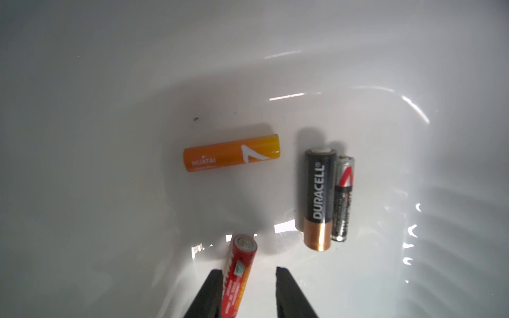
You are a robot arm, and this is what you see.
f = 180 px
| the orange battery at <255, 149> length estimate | 1.8 in |
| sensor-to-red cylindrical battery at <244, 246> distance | 3.7 in |
